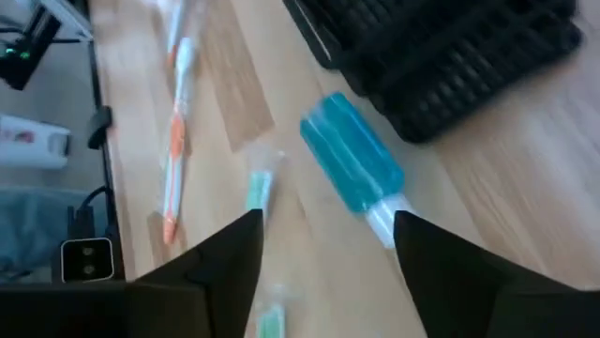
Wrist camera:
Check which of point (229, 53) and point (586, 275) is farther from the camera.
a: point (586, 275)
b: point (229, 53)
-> b: point (229, 53)
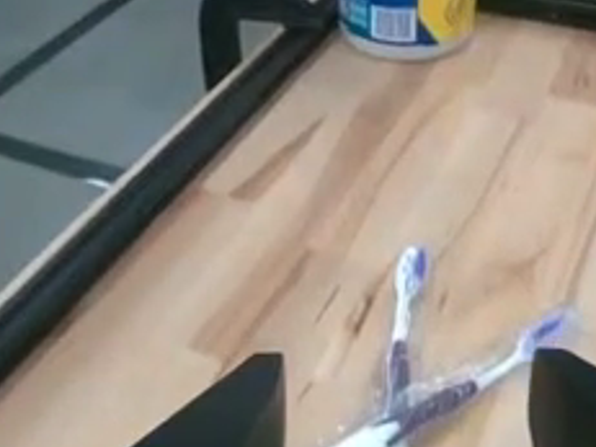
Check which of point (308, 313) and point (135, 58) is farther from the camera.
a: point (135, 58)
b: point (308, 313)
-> a: point (135, 58)
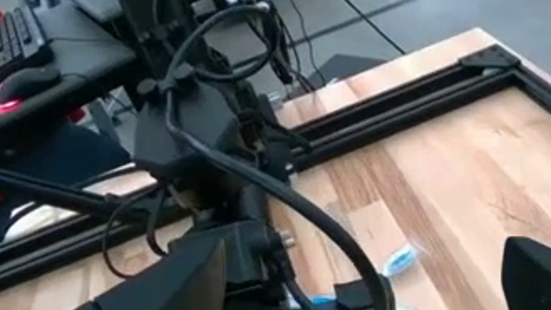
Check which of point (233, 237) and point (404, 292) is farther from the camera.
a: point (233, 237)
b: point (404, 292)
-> b: point (404, 292)
